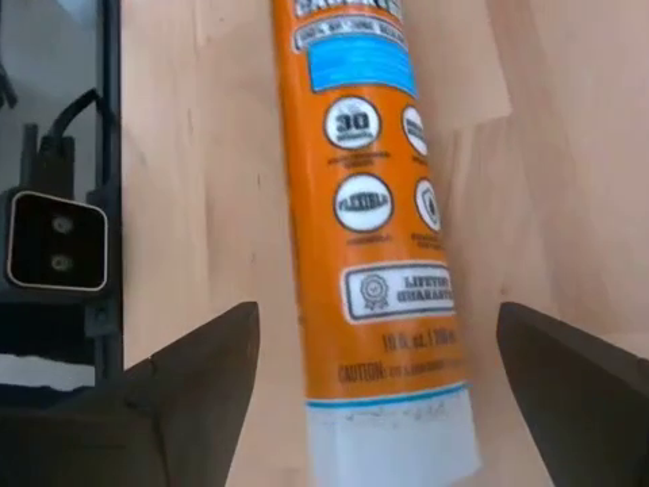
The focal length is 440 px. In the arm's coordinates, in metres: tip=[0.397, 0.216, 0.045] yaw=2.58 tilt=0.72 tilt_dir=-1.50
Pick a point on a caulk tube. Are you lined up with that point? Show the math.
Caulk tube: at (390, 411)
Spot straight below the gripper: (387, 320)
Offset right in the picture ≈ 0.000 m
Offset up in the picture ≈ -0.022 m
Picture right, in the arm's axes = (cos(yaw), sin(yaw)) = (cos(2.58), sin(2.58)) = (-0.846, 0.533)
Picture up, in the arm's axes = (-sin(yaw), cos(yaw)) = (-0.533, -0.846)
Move = offset right * picture right + offset up * picture up = 0.000 * (-0.846, 0.533) + (-0.022) * (-0.533, -0.846) = (0.012, 0.019) m
Goal = tip + move = (0.397, 0.216) + (0.012, 0.019) = (0.409, 0.235) m
Length of the move = sqrt(0.012^2 + 0.019^2) = 0.022 m
Lined up (within 0.02 m)? 0.022 >= 0.02, so no
